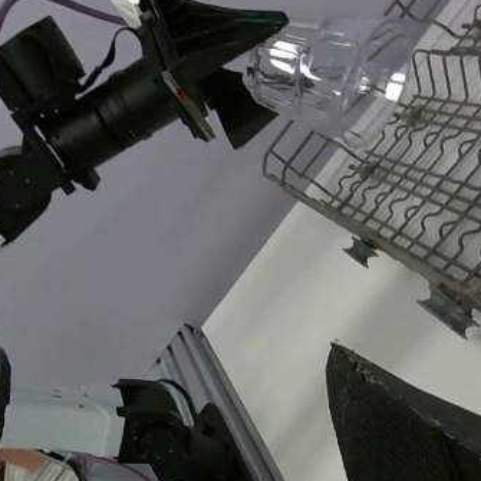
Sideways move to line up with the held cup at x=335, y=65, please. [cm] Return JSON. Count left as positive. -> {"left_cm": -10.6}
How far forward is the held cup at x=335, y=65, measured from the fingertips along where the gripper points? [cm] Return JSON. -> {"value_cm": 25.4}
